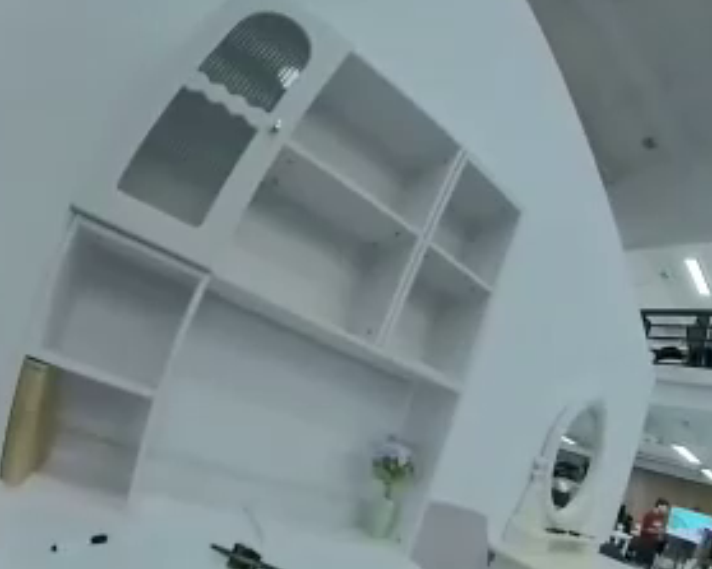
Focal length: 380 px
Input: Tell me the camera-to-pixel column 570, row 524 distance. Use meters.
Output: 1.62
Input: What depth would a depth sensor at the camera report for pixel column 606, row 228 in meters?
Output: 2.14
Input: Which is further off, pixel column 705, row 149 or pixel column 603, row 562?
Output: pixel column 705, row 149
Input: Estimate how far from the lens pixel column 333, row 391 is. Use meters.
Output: 1.22
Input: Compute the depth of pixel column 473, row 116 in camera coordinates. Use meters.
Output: 1.62
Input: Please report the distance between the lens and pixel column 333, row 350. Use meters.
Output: 1.24
